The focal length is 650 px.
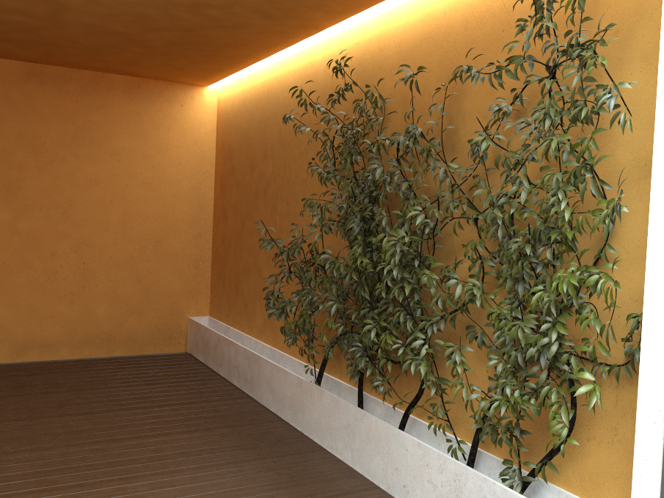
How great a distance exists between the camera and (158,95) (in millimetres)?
6991

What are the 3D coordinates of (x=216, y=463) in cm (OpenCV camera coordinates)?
(-73, 136, 412)

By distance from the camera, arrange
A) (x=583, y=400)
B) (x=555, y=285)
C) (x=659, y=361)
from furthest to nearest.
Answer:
1. (x=583, y=400)
2. (x=555, y=285)
3. (x=659, y=361)

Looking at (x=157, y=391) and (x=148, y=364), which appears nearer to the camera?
(x=157, y=391)

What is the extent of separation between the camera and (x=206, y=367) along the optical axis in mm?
6606

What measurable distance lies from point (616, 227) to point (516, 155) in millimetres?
524

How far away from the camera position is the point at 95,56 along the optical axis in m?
6.00

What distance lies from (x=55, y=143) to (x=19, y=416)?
9.61ft

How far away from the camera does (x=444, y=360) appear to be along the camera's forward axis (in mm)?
3787

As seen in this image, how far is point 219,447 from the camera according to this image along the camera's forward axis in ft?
14.5

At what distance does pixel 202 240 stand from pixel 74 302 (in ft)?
4.99

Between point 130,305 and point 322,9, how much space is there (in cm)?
404

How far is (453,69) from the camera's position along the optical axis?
3.75 metres

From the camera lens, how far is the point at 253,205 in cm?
634

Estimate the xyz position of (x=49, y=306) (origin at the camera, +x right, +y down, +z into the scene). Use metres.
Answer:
(-2.89, 0.59, 6.60)

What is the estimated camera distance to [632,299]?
274 centimetres

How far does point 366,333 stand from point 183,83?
14.7 feet

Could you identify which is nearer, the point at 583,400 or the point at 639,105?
the point at 639,105

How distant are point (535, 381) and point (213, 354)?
4.01 m

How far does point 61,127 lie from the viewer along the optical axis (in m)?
6.54

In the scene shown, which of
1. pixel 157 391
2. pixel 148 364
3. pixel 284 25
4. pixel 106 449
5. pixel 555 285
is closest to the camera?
pixel 555 285

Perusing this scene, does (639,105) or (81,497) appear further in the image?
(81,497)

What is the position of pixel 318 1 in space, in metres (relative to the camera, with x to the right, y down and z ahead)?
(-0.09, -1.61, 4.20)
